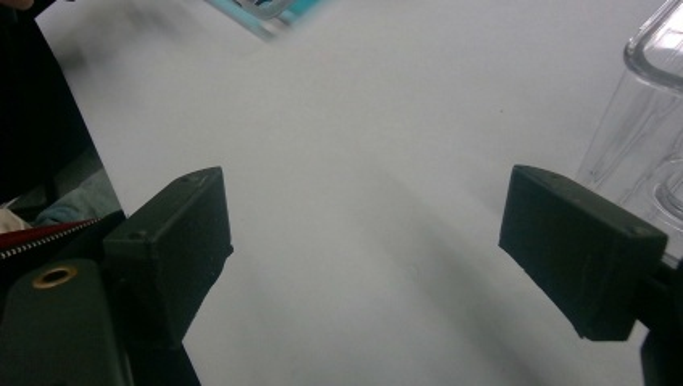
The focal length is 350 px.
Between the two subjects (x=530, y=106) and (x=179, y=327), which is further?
(x=530, y=106)

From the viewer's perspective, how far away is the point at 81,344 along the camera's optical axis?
51 millimetres

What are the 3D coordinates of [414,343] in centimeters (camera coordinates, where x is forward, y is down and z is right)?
(13.3, 5.7, 2.9)

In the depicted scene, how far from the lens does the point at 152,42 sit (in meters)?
0.320

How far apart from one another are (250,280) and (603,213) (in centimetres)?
14.3

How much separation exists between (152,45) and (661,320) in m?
0.376

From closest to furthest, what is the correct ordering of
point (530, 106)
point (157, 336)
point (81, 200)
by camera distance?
point (157, 336) < point (530, 106) < point (81, 200)

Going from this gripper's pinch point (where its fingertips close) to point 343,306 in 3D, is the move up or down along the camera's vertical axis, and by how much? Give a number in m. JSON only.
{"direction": "down", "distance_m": 0.040}

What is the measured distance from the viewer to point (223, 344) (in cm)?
15.8

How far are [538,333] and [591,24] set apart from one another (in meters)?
0.155

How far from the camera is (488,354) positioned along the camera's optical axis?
124 mm

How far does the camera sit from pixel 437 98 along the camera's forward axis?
0.184 meters

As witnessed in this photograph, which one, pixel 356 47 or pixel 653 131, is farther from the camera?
pixel 356 47

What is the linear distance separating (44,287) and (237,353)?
0.107 m

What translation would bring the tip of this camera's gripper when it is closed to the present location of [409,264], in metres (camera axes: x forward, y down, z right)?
(0.036, 0.022, 0.021)

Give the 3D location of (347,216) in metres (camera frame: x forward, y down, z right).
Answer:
(0.169, 0.011, 0.003)

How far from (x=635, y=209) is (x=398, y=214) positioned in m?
0.089

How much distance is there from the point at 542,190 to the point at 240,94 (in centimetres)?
20.5

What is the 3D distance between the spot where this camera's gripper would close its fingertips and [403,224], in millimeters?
49

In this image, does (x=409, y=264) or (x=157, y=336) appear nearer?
(x=157, y=336)

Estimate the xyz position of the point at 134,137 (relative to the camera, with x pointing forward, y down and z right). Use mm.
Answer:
(257, -42, -152)

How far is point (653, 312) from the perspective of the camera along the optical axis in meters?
0.064

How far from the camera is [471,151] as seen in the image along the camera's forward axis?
0.163 m

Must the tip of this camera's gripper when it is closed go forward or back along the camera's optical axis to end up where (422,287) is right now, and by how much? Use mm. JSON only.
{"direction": "forward", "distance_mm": 30}

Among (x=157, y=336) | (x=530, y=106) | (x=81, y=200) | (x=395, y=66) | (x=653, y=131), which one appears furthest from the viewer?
(x=81, y=200)

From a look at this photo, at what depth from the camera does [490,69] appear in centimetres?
18.1

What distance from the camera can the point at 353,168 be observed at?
181mm
